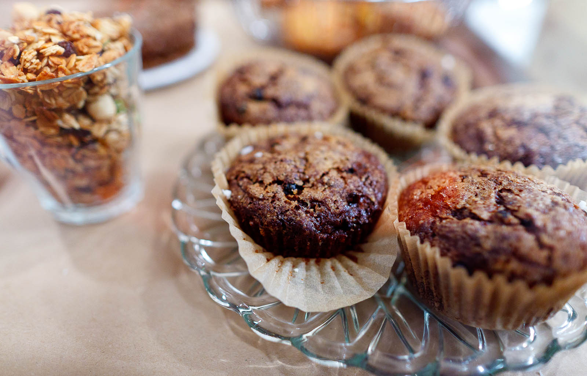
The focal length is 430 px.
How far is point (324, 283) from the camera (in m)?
0.168
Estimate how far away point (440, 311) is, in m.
0.167
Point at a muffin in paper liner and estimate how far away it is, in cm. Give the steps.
Position in the image: (314, 272)
Endpoints: (234, 138), (365, 298)
Size in the image = √((365 - 234)² + (298 - 138)²) = 207 px
Actual size ≈ 8.2 cm
Depth = focal length · actual size / size in the image = 430 · 8.2 / 207 = 17.0 cm
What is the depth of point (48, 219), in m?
0.220
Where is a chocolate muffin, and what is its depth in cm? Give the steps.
Position in the image: (307, 194)
Endpoints: (229, 190), (386, 197)
Size in the image = √((386 - 229)² + (197 - 190)²) = 157 px
Actual size ≈ 6.6 cm
Depth = focal length · actual size / size in the image = 430 · 6.6 / 157 = 18.1 cm
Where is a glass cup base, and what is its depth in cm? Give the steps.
Position in the image: (97, 209)
Endpoints: (53, 215), (141, 198)
Size in the image = √((141 - 53)² + (215 - 198)²) = 90 px
Actual size ≈ 4.5 cm
Depth = focal length · actual size / size in the image = 430 · 4.5 / 90 = 21.5 cm
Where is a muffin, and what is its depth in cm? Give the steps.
Position in the image: (309, 212)
Endpoints: (247, 129), (372, 294)
Size in the image = √((372 - 247)² + (294 - 129)²) = 207 px
Actual size ≈ 8.6 cm
Depth = focal length · actual size / size in the image = 430 · 8.6 / 207 = 17.9 cm
